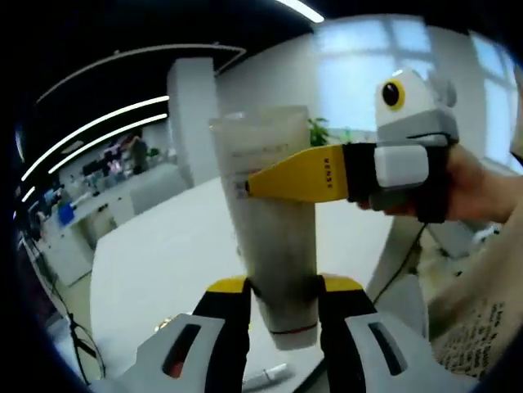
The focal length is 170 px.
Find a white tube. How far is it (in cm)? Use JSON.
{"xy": [274, 229], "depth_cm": 8.3}
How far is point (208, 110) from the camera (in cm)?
242.6
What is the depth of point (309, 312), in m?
0.101
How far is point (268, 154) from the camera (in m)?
0.084
